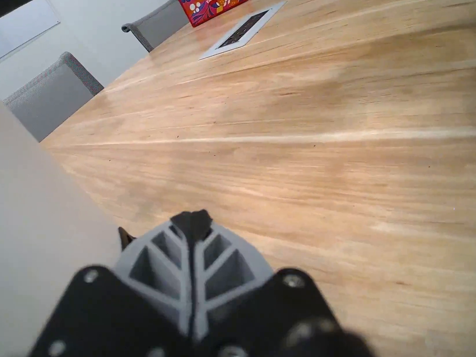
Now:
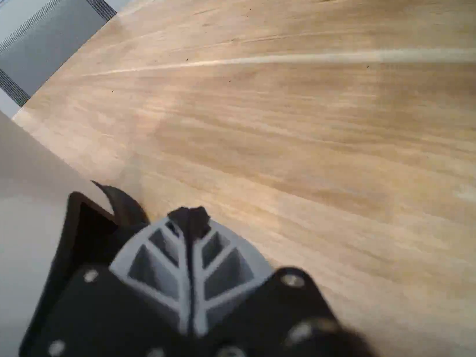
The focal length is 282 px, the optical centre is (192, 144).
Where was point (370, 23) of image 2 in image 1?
[316, 112]
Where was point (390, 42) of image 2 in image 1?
[329, 127]
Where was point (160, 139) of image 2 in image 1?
[158, 201]
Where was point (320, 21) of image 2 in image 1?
[280, 111]
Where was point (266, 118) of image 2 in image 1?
[243, 183]
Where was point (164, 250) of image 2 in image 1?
on the gripper
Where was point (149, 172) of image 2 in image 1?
[151, 227]
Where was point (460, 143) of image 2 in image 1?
[375, 195]
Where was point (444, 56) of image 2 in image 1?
[367, 136]
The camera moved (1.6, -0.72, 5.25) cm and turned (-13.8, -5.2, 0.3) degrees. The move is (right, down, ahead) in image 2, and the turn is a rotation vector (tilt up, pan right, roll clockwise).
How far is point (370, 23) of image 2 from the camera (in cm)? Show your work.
Same point in image 1: (316, 112)
Lens distortion: too large to triangulate
Estimated depth ≈ 16.3 cm
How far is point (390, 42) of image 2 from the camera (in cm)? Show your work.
Same point in image 1: (329, 127)
Lens distortion: too large to triangulate
Estimated depth ≈ 14.3 cm
